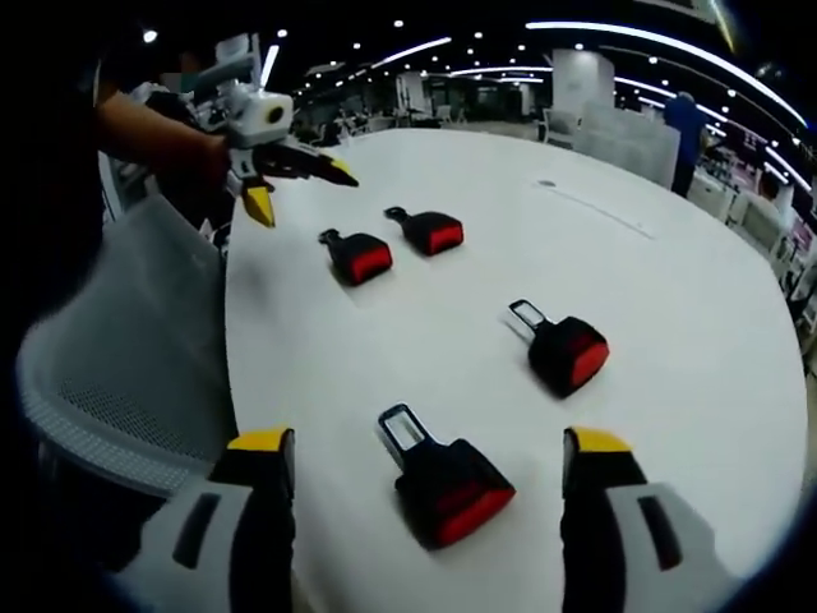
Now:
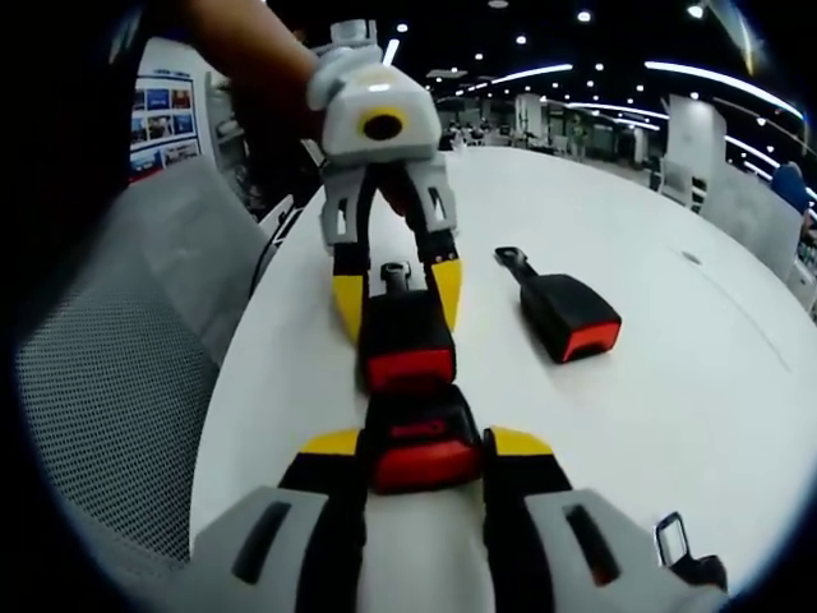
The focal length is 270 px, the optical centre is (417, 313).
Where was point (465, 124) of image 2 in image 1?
[348, 113]
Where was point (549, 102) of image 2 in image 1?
[430, 76]
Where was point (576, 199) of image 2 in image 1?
[447, 163]
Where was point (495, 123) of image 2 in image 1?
[378, 106]
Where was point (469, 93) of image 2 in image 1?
[349, 82]
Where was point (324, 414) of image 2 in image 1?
[307, 314]
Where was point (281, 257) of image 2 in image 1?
[233, 257]
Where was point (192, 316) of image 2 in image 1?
[188, 304]
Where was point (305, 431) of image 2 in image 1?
[299, 325]
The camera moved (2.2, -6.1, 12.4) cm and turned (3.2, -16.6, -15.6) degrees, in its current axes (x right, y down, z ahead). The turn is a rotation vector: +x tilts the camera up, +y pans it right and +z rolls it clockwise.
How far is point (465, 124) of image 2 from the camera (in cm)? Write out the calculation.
Match in image 1: (348, 113)
Lens distortion: too large to triangulate
Depth ≈ 519.5 cm
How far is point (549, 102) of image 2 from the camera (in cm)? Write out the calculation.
Match in image 1: (430, 76)
Lens distortion: too large to triangulate
Depth ≈ 415.2 cm
